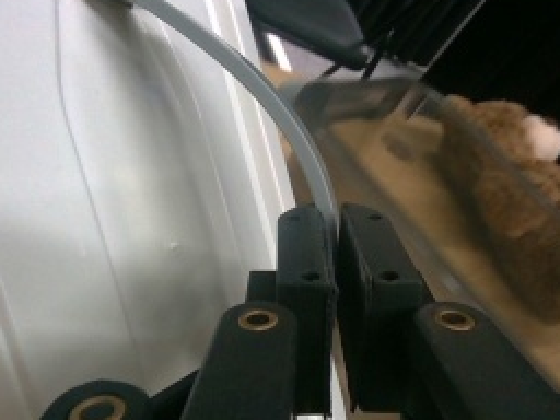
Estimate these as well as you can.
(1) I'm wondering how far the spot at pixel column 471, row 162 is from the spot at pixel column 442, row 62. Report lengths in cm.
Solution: 120.1 centimeters
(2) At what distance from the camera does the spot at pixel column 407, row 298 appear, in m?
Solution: 0.079 meters
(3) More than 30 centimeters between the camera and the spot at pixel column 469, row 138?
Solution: yes
